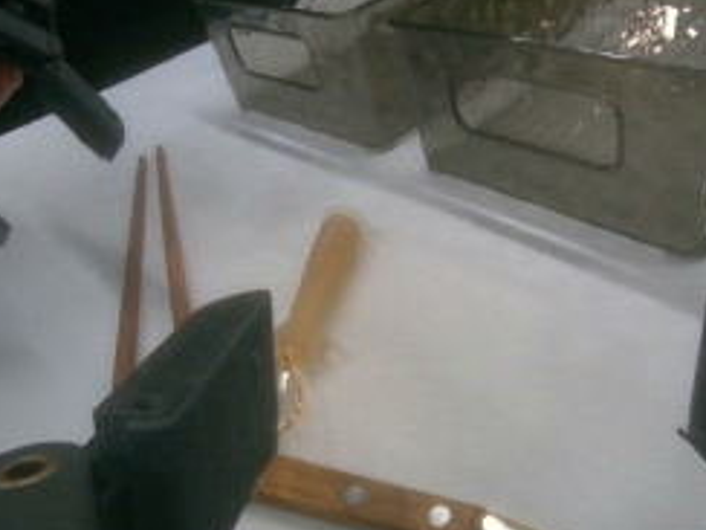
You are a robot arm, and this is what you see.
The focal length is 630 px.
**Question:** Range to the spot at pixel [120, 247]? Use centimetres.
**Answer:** 34.4 centimetres

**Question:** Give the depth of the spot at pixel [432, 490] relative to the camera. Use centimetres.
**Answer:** 18.7 centimetres

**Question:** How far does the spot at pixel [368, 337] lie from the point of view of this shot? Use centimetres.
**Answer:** 24.5 centimetres

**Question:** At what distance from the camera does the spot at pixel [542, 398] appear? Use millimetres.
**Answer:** 201 millimetres

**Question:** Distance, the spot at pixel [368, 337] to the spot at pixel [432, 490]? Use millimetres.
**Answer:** 73 millimetres

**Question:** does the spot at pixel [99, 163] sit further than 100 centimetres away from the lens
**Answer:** nope

